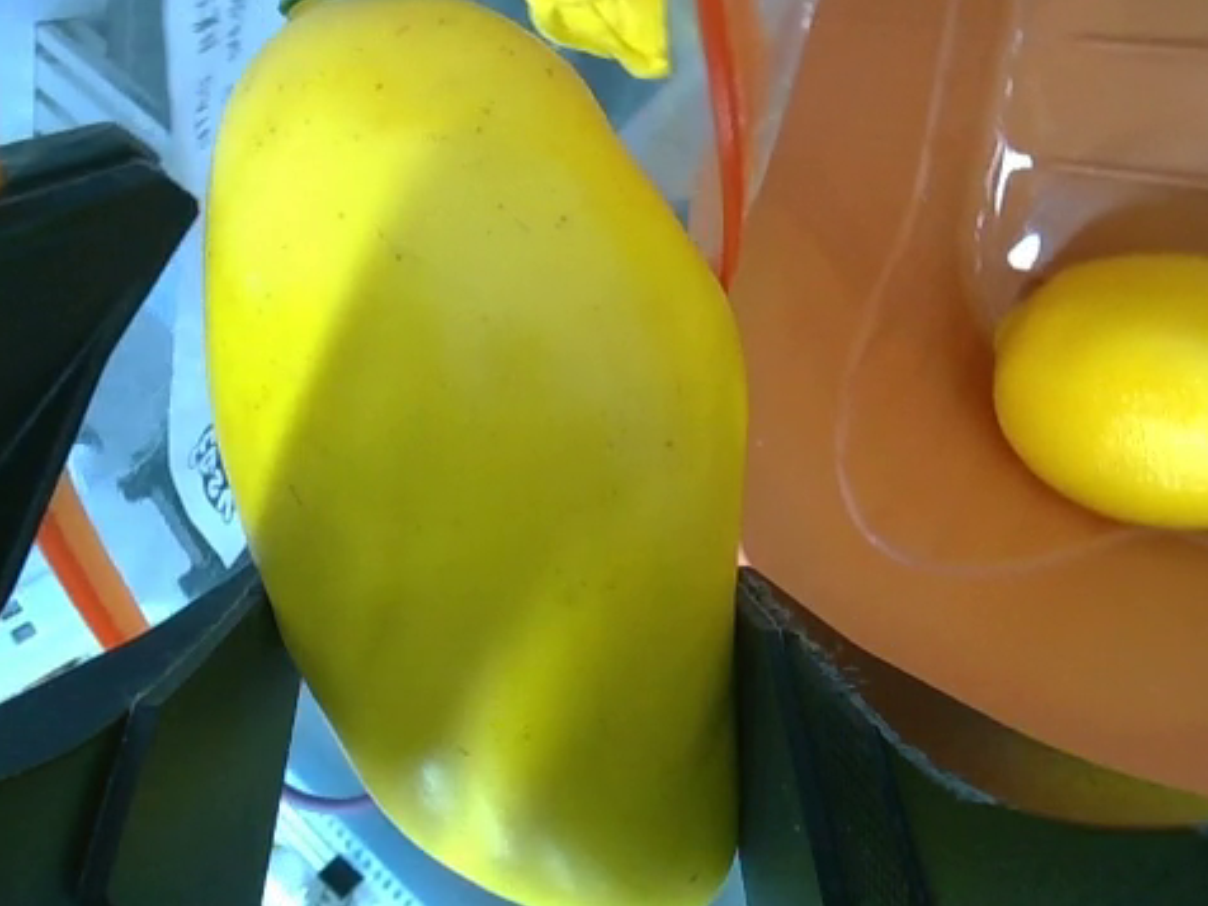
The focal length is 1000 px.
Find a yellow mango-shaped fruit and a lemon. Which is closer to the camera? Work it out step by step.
Yellow mango-shaped fruit: at (475, 343), depth: about 9.8 cm
Lemon: at (1173, 394), depth: about 22.6 cm
Depths: 9.8 < 22.6
Answer: yellow mango-shaped fruit
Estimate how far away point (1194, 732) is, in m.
0.223
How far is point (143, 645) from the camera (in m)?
0.098
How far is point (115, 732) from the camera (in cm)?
7.7
